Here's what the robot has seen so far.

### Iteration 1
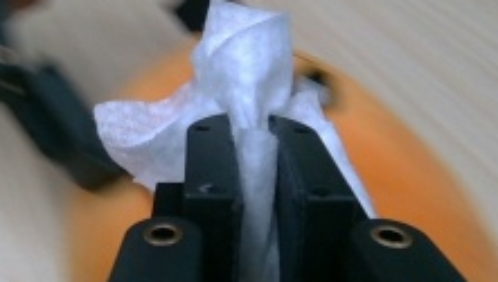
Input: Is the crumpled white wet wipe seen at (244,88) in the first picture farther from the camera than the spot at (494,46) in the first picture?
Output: No

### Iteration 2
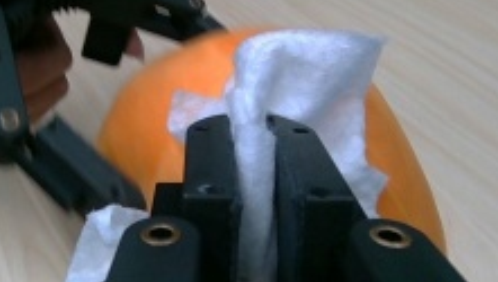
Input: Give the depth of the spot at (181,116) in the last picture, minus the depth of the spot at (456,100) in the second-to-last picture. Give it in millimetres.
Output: -163 mm
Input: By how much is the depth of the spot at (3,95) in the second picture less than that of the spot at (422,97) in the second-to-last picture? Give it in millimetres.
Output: 146 mm

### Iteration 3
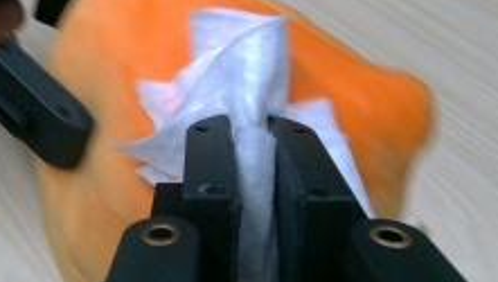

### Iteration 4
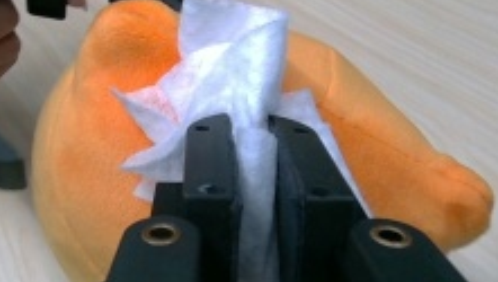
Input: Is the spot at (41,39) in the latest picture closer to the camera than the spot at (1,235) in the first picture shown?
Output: No
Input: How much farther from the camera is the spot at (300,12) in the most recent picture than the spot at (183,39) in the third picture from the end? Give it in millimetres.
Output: 142 mm
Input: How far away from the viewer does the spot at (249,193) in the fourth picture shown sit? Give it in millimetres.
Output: Approx. 91 mm
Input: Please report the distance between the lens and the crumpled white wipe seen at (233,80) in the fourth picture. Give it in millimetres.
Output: Approx. 106 mm
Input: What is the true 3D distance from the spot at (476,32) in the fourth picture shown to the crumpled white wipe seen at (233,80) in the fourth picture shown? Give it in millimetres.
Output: Approx. 252 mm
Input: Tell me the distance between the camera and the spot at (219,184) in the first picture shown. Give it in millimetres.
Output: Approx. 74 mm
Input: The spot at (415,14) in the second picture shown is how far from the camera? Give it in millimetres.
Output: Approx. 384 mm
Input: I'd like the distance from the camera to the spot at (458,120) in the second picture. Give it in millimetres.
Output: Approx. 305 mm
